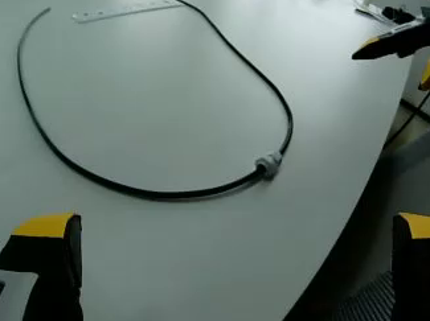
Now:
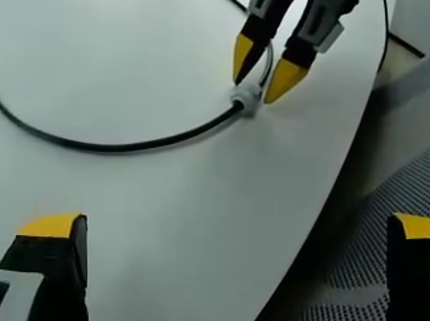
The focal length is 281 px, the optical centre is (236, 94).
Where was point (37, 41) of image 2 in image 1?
[79, 89]
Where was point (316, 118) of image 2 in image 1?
[327, 183]
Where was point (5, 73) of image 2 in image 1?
[47, 112]
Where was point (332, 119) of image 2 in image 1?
[341, 184]
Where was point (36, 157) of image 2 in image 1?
[74, 192]
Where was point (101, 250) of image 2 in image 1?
[128, 278]
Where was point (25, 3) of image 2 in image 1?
[67, 50]
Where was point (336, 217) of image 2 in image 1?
[339, 270]
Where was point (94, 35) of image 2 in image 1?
[132, 92]
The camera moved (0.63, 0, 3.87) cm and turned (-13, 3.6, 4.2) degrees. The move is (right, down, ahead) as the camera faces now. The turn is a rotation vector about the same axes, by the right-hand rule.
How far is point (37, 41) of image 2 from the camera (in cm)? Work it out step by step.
Match in image 1: (79, 89)
Lens distortion: too large to triangulate
Estimated depth ≈ 27.1 cm
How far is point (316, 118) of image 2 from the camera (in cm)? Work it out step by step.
Match in image 1: (327, 183)
Lens distortion: too large to triangulate
Estimated depth ≈ 28.0 cm
